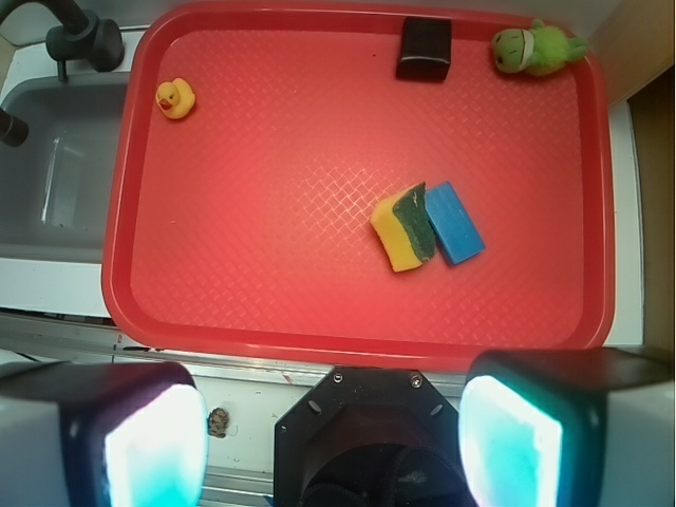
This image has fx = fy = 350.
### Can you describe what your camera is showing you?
I'm looking down at a red tray beside a grey sink with a dark faucet. On the tray are a small yellow duck, a black block, a green plush toy, a yellow and green sponge and a blue block. Parts of my gripper, with bright glowing areas, show along the bottom of the view.

### In this picture, how far from the camera is the green sponge at pixel x=404, y=228 in centimetres?
~24.6 centimetres

### what is distance between point x=134, y=165 and the blue block at pixel x=454, y=222
Measure in centimetres.
~26.9 centimetres

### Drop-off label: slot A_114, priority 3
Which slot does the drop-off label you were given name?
The label names slot A_114.

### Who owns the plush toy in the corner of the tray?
I can't tell from the photo.

### what is distance between the green sponge at pixel x=404, y=228 and point x=162, y=235
Measure in centimetres.
~19.9 centimetres

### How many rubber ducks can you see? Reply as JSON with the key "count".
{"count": 1}

